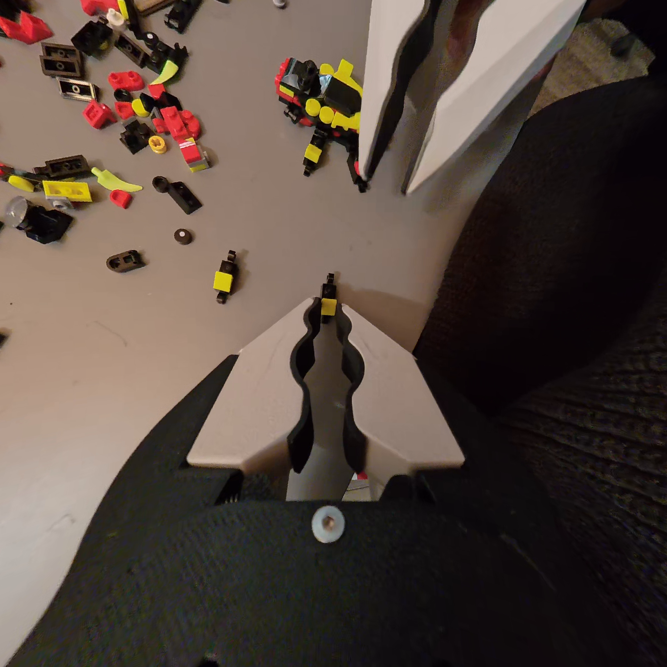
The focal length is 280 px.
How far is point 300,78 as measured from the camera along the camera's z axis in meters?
0.15

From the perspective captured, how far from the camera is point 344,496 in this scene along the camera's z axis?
0.16 metres

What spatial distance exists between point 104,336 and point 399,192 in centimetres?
18.6

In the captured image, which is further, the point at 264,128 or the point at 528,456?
the point at 264,128

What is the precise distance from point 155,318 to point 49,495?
91 millimetres

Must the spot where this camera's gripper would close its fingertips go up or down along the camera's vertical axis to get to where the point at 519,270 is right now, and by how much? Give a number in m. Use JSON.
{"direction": "up", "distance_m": 0.020}

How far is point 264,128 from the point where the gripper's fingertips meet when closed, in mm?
115

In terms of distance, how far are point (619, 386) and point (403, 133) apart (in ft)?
0.60

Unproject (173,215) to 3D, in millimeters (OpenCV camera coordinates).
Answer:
(-86, -63, 150)

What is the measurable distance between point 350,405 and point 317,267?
10.5 cm

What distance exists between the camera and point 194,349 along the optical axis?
0.15 meters

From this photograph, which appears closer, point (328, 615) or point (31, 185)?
point (328, 615)

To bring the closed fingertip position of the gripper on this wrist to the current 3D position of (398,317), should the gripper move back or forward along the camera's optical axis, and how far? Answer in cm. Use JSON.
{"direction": "forward", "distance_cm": 2.0}

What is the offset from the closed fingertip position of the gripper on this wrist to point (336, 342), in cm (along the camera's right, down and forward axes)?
(0.2, 1.9, 1.1)

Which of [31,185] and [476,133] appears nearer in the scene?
[476,133]

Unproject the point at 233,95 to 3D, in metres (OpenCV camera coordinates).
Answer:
(-0.058, -0.139, 0.163)

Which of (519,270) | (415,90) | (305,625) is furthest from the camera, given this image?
(519,270)

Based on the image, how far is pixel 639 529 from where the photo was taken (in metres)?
0.08

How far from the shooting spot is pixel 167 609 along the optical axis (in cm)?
4.1

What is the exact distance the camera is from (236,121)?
162mm

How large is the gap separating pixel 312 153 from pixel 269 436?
15.5cm

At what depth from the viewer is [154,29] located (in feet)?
0.51

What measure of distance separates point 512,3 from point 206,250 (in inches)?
5.88

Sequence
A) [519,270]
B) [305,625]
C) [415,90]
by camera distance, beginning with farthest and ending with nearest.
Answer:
1. [519,270]
2. [415,90]
3. [305,625]

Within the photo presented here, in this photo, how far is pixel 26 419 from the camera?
0.13m

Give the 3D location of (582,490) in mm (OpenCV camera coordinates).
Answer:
(81, 51, 91)

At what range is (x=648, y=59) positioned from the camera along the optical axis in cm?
133.1
